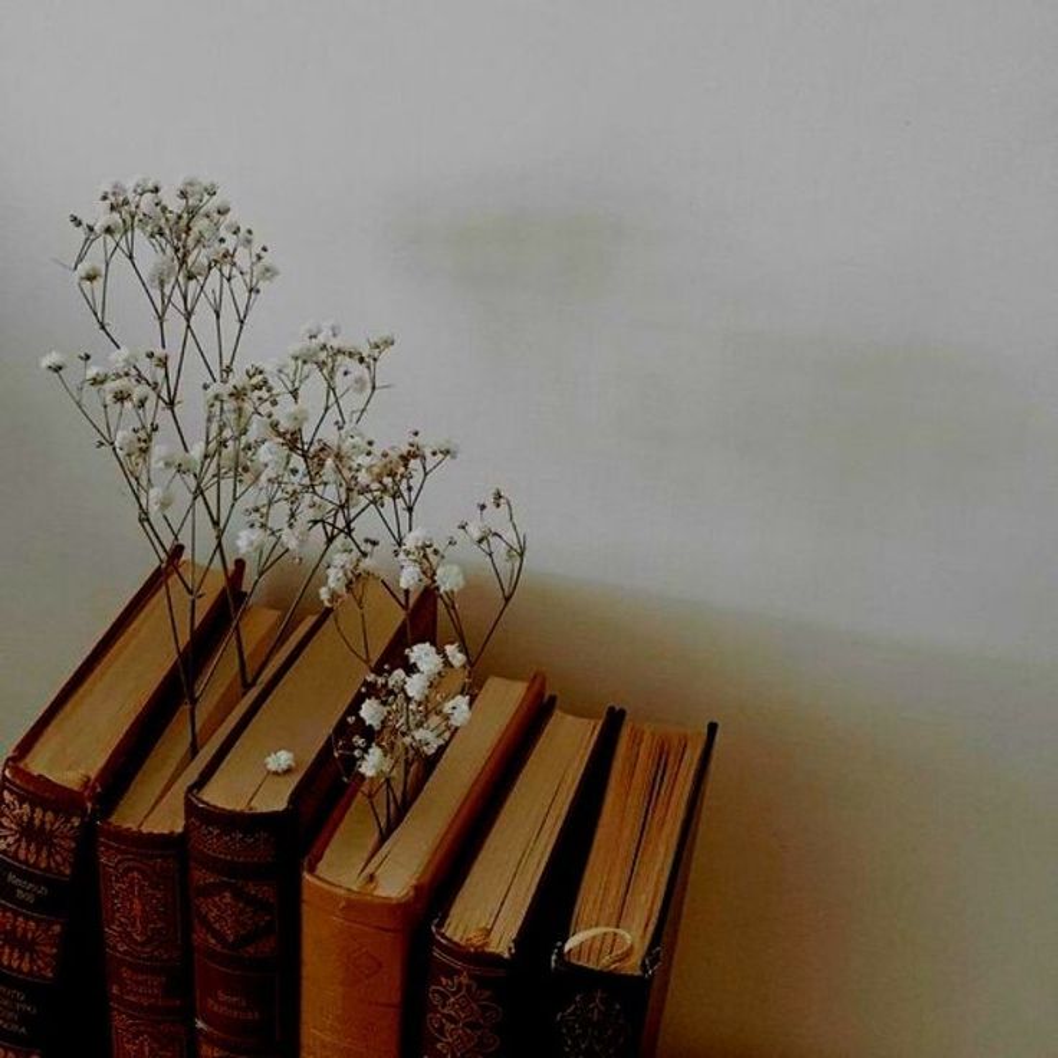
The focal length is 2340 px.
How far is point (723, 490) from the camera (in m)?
1.053
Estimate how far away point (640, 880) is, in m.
0.983
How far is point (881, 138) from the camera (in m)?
0.967
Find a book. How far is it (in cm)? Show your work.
Pixel: (398, 883)
Opposite edges: (306, 1055), (505, 682)
Size in the image = sqrt((505 - 306)^2 + (1055 - 682)^2) = 423 px
Actual size: about 17.7 cm
Depth = focal length * actual size / size in the image = 2340 * 17.7 / 423 = 97.9 cm
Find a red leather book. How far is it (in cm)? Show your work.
Pixel: (637, 985)
Opposite edges: (585, 1057), (715, 723)
Size in the image = sqrt((715 - 585)^2 + (1057 - 723)^2) = 358 px
Actual size: about 14.4 cm
Depth = focal length * actual size / size in the image = 2340 * 14.4 / 358 = 94.1 cm
